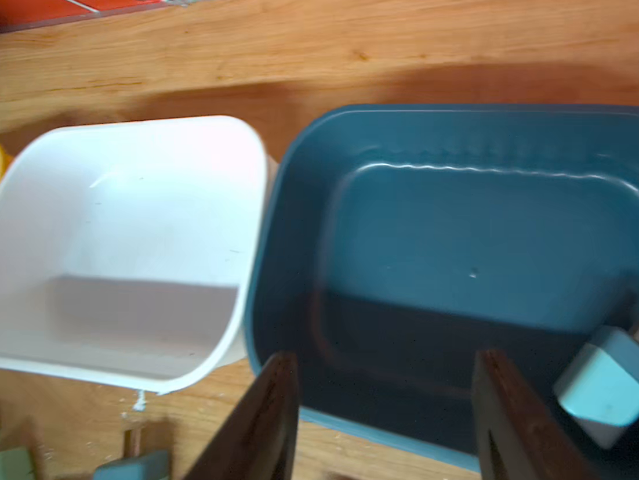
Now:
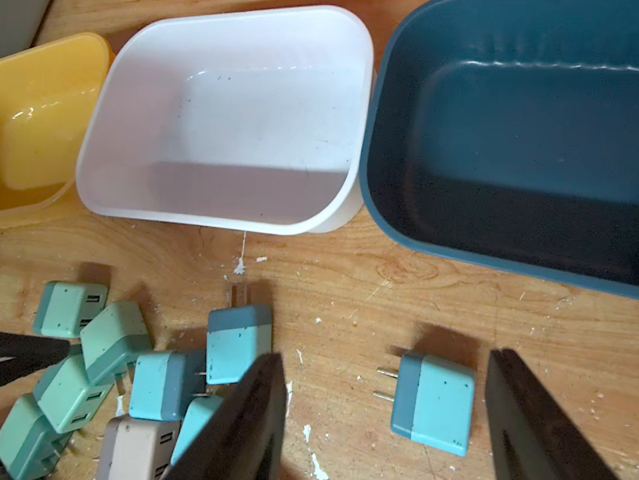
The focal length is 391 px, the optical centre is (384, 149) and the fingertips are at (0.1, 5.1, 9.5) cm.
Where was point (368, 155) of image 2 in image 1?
[254, 294]
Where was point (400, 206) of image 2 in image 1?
[306, 332]
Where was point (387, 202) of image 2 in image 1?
[284, 336]
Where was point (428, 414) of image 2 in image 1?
out of view
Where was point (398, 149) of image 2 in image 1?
[305, 264]
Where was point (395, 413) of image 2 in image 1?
out of view
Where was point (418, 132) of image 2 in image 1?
[327, 243]
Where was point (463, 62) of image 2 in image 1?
[373, 164]
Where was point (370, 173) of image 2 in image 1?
[256, 312]
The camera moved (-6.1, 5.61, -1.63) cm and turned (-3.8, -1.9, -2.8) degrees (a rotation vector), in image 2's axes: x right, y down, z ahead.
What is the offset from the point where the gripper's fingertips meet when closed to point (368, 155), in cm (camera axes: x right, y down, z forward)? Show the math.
Same point in image 1: (254, 294)
Lens distortion: small
Corrected for the turn = (254, 294) rotated by (3.8, 1.9, 2.8) degrees = (265, 258)
Disparity in x = 265 − 368 = -103 px
Pixels from centre = 265 − 384 = -119 px
Depth = (focal length × move right − pixels from centre × move ahead) ÷ disparity = (391 × (-6.1) − (-119) × (-1.63)) ÷ (-103) = (-2385.1 − 193.97) ÷ (-103) = -2579.07 ÷ (-103) = 25.0 cm
Right of the camera = (x − centre x) × depth ÷ focal length = (368 − 384) × 25.0 ÷ 391 = -1.0 cm
Down from the camera = (y − centre y) × depth ÷ focal length = (155 − 149) × 25.0 ÷ 391 = 0.4 cm
Offset = (right, down, depth) − fingertips = (-1.0, 0.4, 25.0) − (0.1, 5.1, 9.5) = (-1.1, -4.7, 15.5) cm
Is that point where the fingertips would close? no
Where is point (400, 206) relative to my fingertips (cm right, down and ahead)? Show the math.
Same point in image 1: (306, 332)
Lens distortion: small, but non-square pixels can throw off triangulation
Depth ≈ 28.7 cm
Right of the camera ≈ 1.2 cm
Down from the camera ≈ 3.9 cm
Offset = (right, down, depth) − fingertips = (1.2, 3.9, 28.7) − (0.1, 5.1, 9.5) = (1.1, -1.2, 19.2) cm
Is that point where the fingertips would close? no
